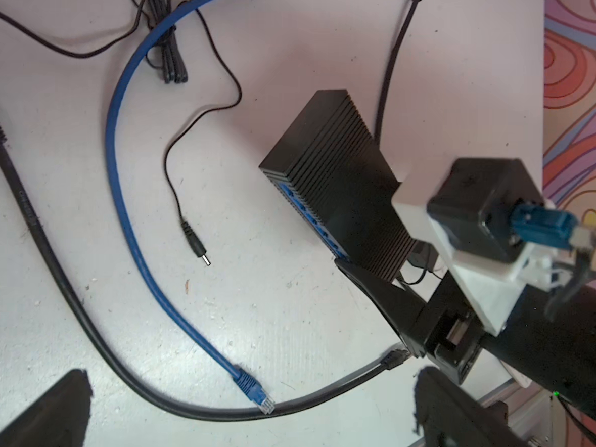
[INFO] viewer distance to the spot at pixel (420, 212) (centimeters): 15.5
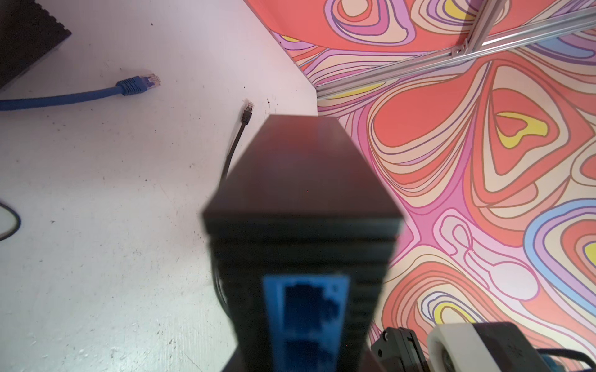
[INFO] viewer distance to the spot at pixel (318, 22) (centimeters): 49.5
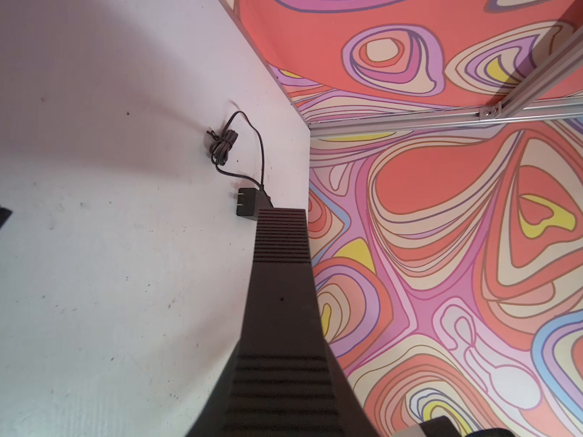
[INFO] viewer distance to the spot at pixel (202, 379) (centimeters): 26.2
